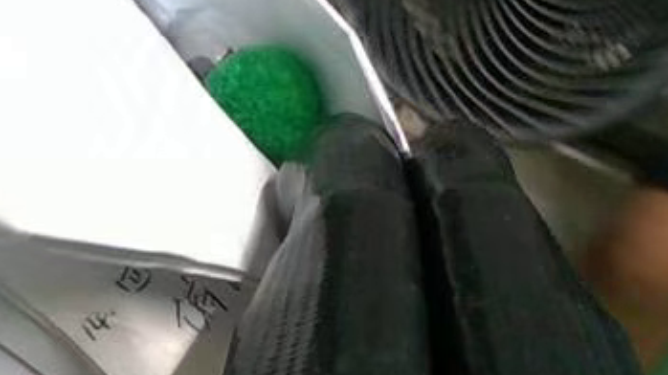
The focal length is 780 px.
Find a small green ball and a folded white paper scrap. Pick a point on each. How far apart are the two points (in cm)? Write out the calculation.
Small green ball: at (268, 98), depth ≈ 11.0 cm
Folded white paper scrap: at (104, 150), depth ≈ 9.1 cm
Offset across the image ≈ 1.9 cm
Depth offset = 11.0 - 9.1 = 1.9 cm
Distance = √(offset across the image² + depth offset²) = √(1.9² + 1.9²) = 2.7 cm
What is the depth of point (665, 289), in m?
0.620
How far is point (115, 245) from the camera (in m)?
0.084
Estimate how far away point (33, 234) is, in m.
0.079
